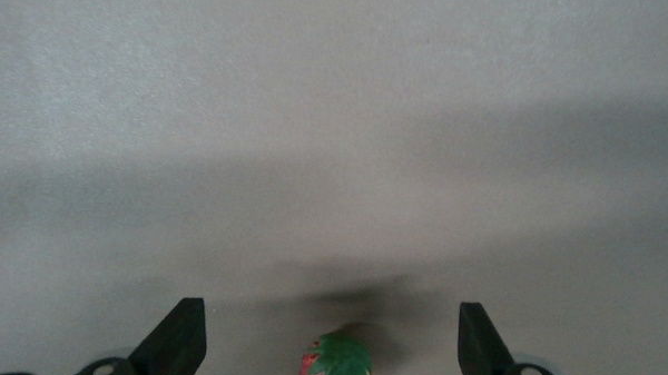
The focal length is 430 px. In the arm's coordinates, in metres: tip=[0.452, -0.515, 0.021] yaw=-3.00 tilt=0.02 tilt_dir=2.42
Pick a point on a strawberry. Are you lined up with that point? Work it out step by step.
Strawberry: pixel (335, 374)
Going straight down, the gripper lands at: (335, 296)
Error right in the picture ~ 0.000 m
Error up in the picture ~ -0.023 m
Picture right, in the arm's axes = (cos(yaw), sin(yaw)) = (cos(-3.00), sin(-3.00)) = (-0.990, -0.141)
Picture up, in the arm's axes = (-sin(yaw), cos(yaw)) = (0.141, -0.990)
Move = error right * picture right + error up * picture up = 0.000 * (-0.990, -0.141) + (-0.023) * (0.141, -0.990) = (-0.003, 0.023) m
Goal = tip + move = (0.452, -0.515) + (-0.003, 0.023) = (0.449, -0.492) m
Distance to move = sqrt((-0.003)**2 + 0.023**2) = 0.023 m
Lined up (within 0.02 m)? 0.023 >= 0.02, so no
